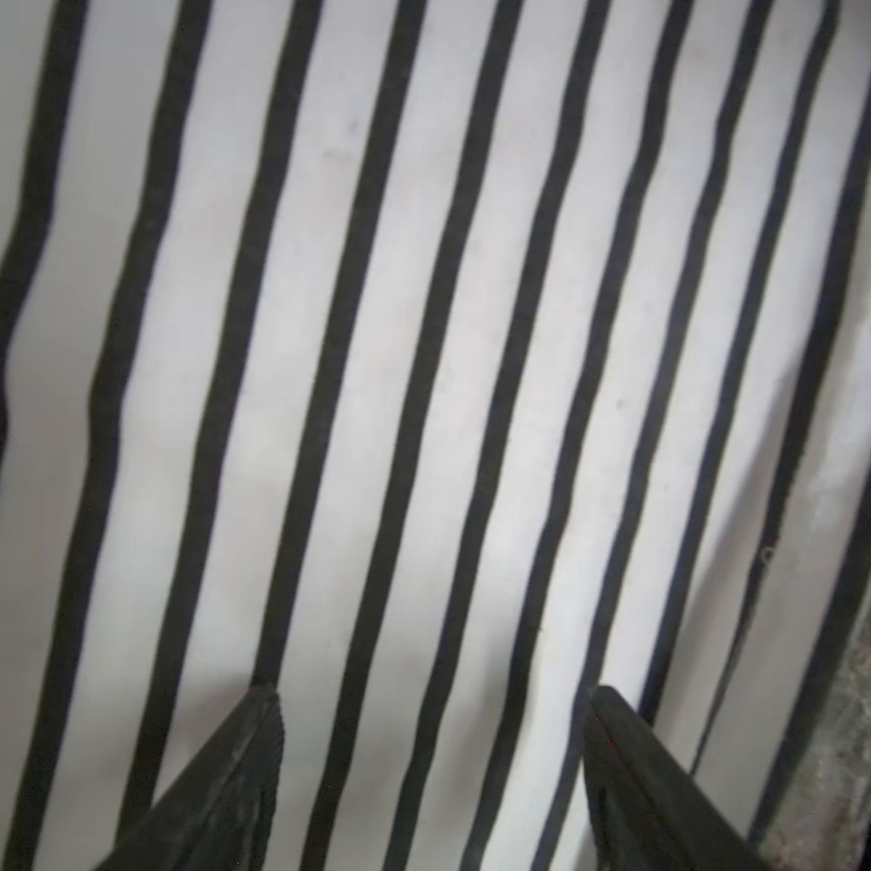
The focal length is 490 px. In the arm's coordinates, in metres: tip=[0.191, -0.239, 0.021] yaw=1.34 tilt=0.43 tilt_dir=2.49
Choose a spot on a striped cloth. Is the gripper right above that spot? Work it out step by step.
Striped cloth: at (353, 352)
Where the gripper would land: (422, 672)
Error right in the picture: about -0.013 m
Error up in the picture: about 0.066 m
Picture right, in the arm's axes = (cos(yaw), sin(yaw)) = (cos(1.34), sin(1.34)) = (0.229, 0.973)
Picture up, in the arm's axes = (-sin(yaw), cos(yaw)) = (-0.973, 0.229)
Move = error right * picture right + error up * picture up = -0.013 * (0.229, 0.973) + 0.066 * (-0.973, 0.229) = (-0.067, 0.002) m
New position = tip + move = (0.191, -0.239) + (-0.067, 0.002) = (0.124, -0.237) m
Length of the move = sqrt((-0.067)^2 + 0.002^2) = 0.067 m
Lined up (within 0.02 m)? 0.067 >= 0.02, so no
